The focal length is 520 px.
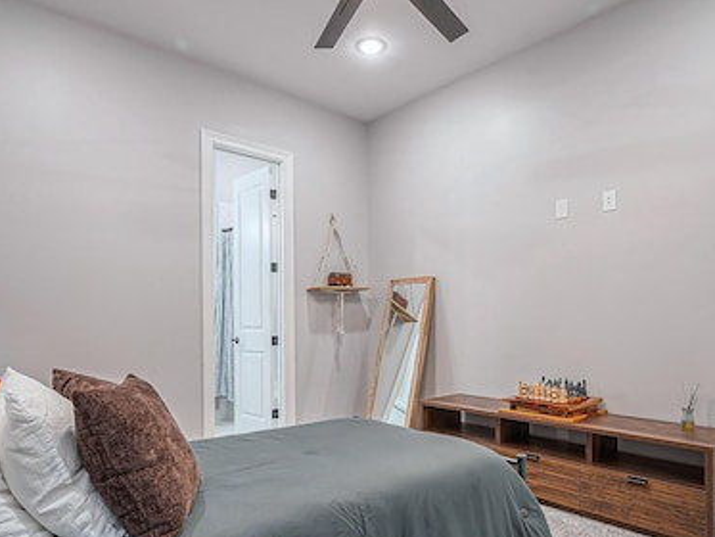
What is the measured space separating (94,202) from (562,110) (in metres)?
3.02

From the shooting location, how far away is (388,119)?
4771 millimetres

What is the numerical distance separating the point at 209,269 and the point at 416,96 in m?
2.22

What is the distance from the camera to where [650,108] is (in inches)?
120

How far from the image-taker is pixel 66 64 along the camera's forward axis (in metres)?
3.24

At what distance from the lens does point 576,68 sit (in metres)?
3.43

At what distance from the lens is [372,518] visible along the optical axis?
1470 mm

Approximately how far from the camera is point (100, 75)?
3.37 metres

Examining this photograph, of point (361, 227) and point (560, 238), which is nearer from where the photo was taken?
point (560, 238)

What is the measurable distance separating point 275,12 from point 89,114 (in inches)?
50.8

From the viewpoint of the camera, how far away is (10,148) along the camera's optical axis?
2988mm

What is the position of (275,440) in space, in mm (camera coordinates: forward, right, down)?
(2107, -341, 718)

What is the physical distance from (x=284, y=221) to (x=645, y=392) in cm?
281

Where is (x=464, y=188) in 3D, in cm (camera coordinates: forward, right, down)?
(407, 83, -59)

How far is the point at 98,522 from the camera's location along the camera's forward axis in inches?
47.5

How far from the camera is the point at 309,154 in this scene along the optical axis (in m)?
4.46

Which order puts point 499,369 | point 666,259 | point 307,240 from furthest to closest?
point 307,240
point 499,369
point 666,259

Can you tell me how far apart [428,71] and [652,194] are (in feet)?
6.10

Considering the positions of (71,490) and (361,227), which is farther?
(361,227)

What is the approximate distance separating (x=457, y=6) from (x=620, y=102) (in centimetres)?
112

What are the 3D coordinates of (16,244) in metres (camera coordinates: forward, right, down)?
(2.95, -1.90, -0.12)

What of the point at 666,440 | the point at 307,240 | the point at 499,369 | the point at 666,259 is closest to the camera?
the point at 666,440

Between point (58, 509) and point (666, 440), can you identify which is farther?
point (666, 440)
